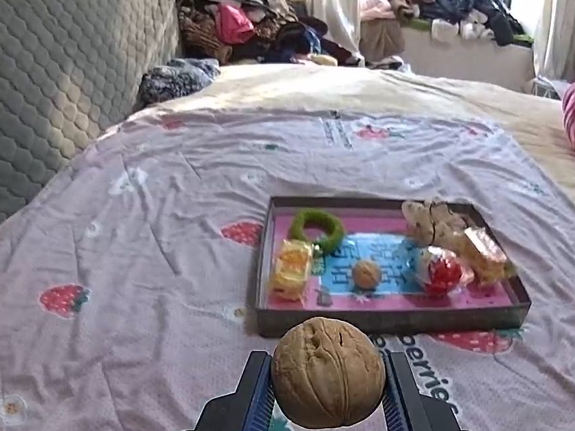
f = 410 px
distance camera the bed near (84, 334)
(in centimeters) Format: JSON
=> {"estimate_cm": 37.0}
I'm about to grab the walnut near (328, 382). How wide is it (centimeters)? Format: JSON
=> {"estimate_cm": 3.1}
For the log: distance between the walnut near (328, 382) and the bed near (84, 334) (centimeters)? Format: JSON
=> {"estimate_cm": 37.3}
